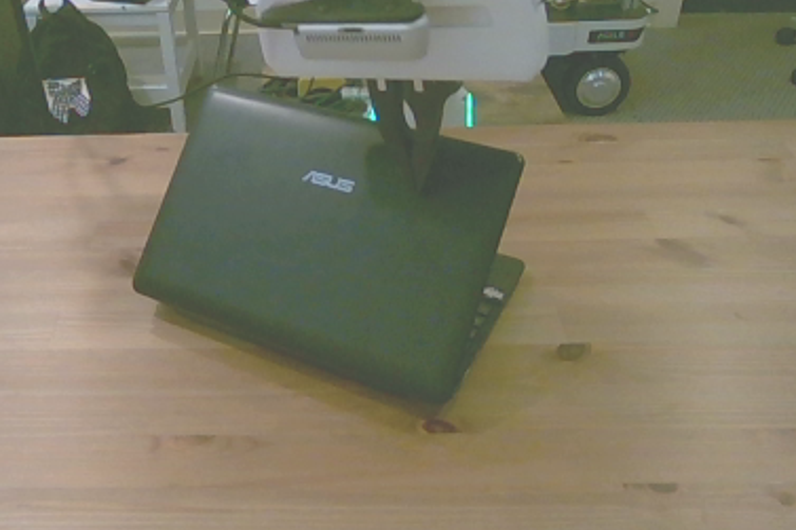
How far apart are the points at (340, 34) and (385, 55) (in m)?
0.033
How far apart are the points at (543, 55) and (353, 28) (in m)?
0.124
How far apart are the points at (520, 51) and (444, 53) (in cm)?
4.8
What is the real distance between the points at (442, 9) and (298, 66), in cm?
11.4
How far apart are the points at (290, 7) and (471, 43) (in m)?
0.126
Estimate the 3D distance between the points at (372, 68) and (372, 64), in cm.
0.3
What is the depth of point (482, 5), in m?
0.505
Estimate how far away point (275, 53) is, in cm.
58.2
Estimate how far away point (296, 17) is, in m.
0.562
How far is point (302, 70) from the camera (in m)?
0.582
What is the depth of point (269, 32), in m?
0.573
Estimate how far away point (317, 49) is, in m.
0.567
